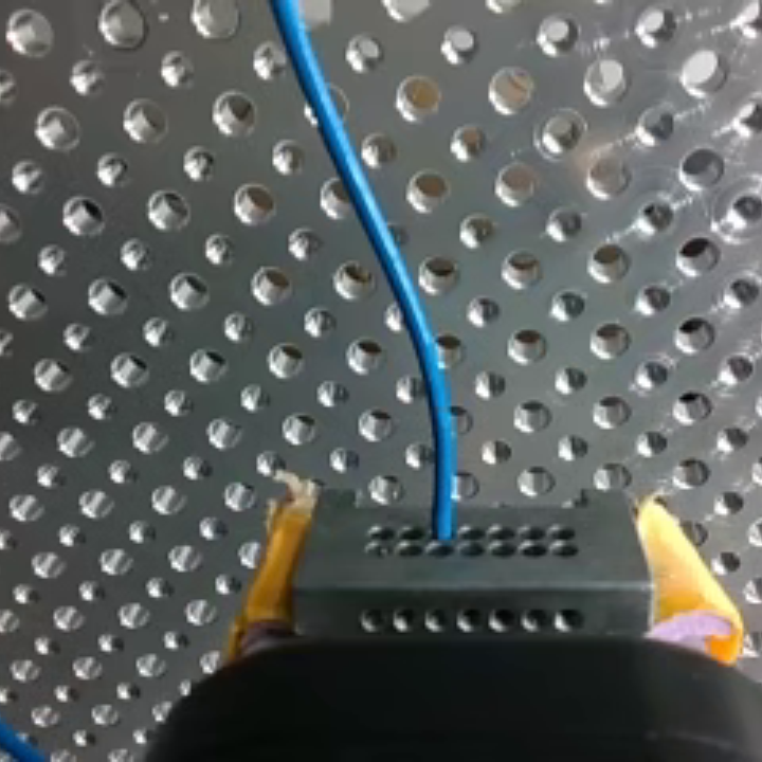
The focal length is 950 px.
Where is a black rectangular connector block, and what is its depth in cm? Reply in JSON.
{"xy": [538, 573], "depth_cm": 11.1}
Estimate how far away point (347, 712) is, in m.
0.076
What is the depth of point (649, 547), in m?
0.124
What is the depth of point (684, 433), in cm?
24.4
